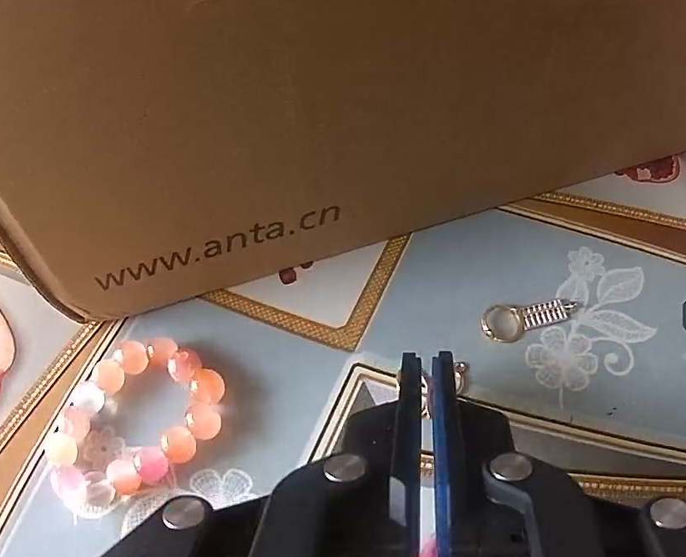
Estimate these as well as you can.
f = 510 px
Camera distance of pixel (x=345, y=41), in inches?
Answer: About 4.1 in
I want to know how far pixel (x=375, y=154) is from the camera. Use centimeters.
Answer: About 13.8 cm
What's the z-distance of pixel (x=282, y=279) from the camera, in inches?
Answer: About 6.5 in
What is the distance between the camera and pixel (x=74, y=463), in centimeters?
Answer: About 12.9 cm
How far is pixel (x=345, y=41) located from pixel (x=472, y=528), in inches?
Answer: About 3.9 in
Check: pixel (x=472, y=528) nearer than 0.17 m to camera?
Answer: Yes
